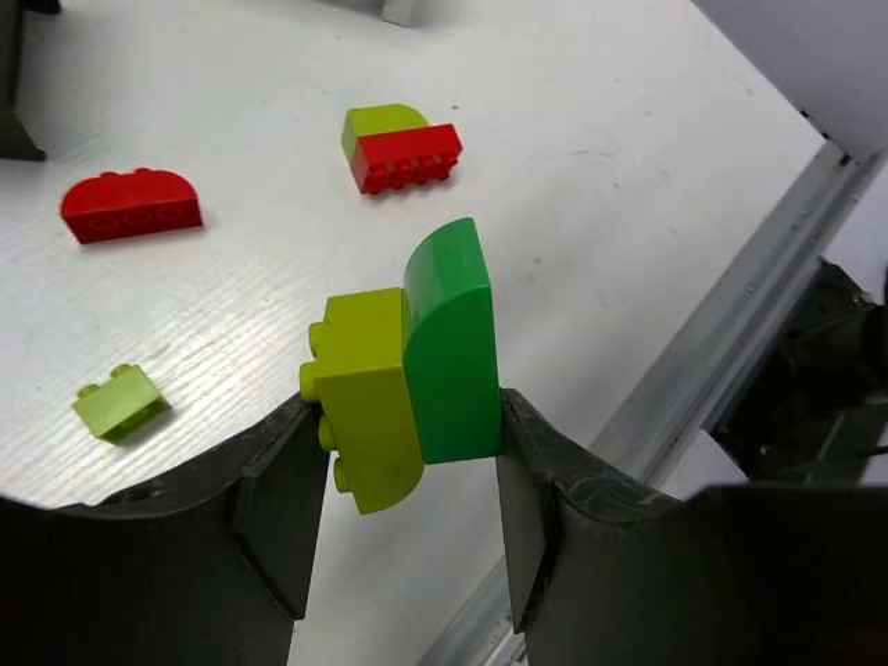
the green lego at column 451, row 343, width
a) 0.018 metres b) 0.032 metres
a
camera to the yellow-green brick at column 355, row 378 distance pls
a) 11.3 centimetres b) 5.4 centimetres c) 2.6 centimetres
a
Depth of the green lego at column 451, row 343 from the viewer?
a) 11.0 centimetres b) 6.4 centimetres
a
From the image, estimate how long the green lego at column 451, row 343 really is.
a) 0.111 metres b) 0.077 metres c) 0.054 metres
c
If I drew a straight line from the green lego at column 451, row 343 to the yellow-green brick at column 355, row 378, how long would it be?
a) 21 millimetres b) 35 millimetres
a
